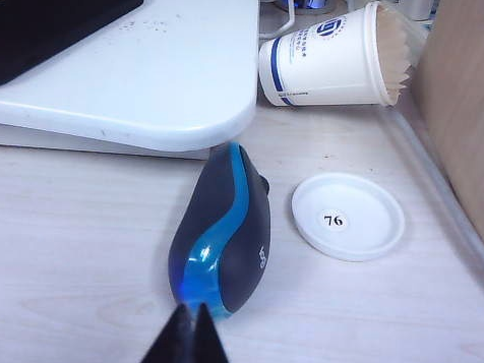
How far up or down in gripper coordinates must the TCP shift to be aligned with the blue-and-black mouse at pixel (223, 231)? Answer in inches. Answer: The gripper should go 2.8 in down.
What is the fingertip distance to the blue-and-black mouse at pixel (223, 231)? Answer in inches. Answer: Around 4.6 in, I'd say.
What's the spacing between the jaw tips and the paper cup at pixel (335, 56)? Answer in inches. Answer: roughly 9.9 in
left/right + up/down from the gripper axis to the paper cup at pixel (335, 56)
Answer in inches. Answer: Shift 2.8 in right and 1.7 in down.
